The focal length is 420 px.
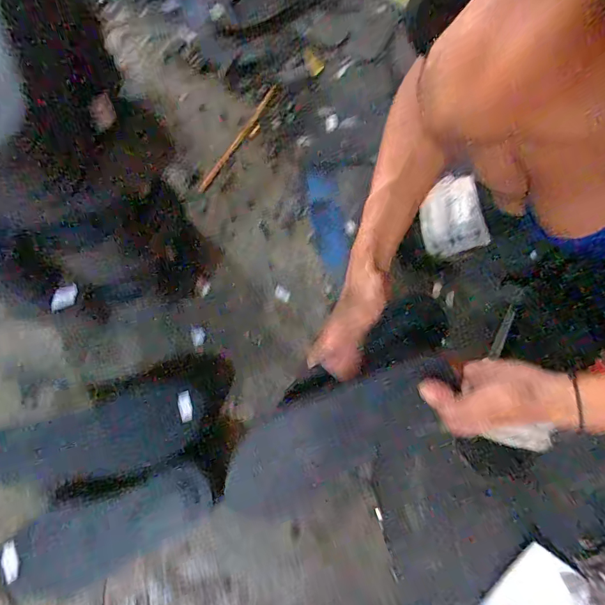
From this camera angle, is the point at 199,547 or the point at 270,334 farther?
the point at 270,334

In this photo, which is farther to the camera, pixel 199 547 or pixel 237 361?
pixel 237 361

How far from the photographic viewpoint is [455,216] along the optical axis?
0.570m

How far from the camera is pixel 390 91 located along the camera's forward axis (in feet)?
2.243

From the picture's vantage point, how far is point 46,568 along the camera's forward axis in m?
0.483

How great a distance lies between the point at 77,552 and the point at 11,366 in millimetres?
251

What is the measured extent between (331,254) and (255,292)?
129 mm

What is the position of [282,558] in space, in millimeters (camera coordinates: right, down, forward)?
(-24, 314, 524)

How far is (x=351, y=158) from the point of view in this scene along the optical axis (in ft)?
2.211

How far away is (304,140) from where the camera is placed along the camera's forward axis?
0.691m

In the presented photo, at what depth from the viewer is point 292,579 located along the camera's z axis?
516mm

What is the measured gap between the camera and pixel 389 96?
2.239 feet

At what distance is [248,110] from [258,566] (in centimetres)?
68.7

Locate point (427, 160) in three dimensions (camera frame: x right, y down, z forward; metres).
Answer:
(0.120, -0.136, 0.401)

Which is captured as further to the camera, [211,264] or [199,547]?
[211,264]

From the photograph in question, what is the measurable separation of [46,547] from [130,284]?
32.3cm

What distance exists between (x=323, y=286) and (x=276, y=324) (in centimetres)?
9.1

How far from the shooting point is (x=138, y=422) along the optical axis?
54.8 cm

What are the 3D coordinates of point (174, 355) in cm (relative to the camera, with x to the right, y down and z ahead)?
(-17.7, 7.3, 58.9)

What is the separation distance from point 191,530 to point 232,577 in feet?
0.245

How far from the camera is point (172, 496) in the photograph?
52.4 centimetres
